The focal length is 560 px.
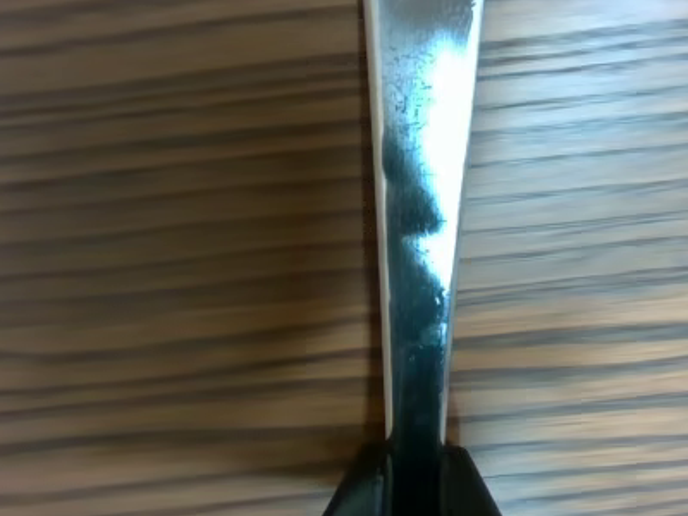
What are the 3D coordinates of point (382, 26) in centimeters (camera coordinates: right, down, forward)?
(0.5, -3.1, 7.4)

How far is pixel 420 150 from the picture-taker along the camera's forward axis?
0.08 metres

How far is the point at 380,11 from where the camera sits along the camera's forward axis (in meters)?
0.07

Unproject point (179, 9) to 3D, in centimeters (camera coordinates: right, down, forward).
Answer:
(-2.2, -3.4, 8.0)

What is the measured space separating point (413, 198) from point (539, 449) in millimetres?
50

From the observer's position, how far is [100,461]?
0.10 metres

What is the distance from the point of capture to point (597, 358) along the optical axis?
87mm

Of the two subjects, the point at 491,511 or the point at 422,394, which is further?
the point at 422,394

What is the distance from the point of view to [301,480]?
0.10 meters

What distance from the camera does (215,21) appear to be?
80mm

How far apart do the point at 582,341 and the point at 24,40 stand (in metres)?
0.09

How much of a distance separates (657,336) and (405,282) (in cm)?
4.3

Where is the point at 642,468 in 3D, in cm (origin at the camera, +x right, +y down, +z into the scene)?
(5.3, 3.7, 9.1)

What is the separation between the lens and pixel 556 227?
8.2cm

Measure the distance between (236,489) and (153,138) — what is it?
0.06 metres

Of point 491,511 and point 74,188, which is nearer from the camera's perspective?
point 491,511

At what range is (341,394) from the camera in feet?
0.30

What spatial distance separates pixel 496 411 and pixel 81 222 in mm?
72

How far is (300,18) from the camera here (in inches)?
3.10

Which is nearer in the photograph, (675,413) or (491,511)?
(491,511)
